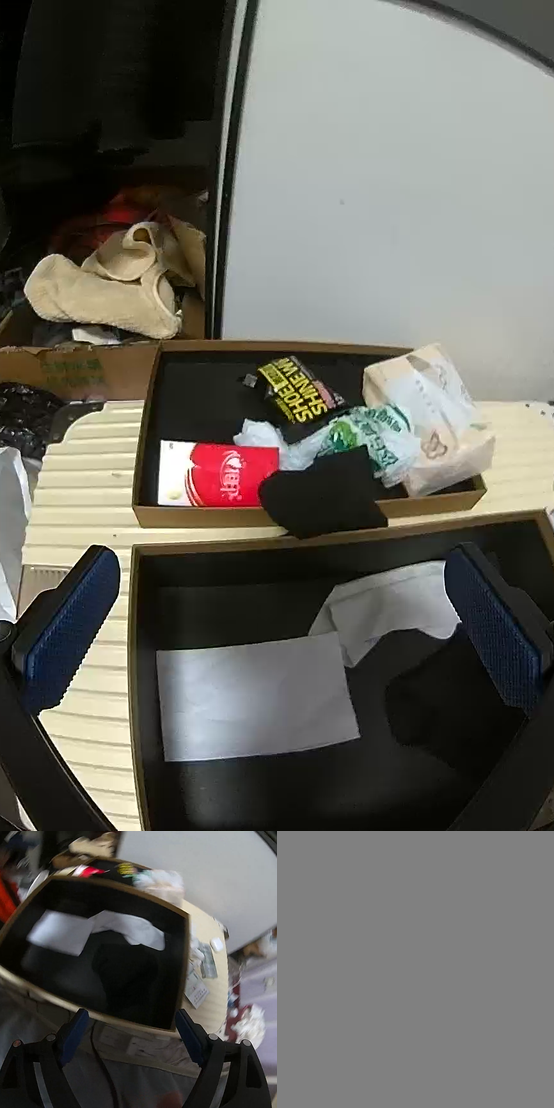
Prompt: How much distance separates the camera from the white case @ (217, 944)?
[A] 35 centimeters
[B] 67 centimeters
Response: [A] 35 centimeters

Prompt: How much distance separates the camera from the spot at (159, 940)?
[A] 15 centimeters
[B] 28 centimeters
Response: [B] 28 centimeters

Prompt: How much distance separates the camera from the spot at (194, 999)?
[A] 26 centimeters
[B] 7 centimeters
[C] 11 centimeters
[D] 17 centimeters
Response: [A] 26 centimeters

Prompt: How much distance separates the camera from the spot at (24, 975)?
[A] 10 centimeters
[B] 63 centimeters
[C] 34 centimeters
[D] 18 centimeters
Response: [D] 18 centimeters

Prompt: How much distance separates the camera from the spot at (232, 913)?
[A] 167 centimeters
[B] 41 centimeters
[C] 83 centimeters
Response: [B] 41 centimeters

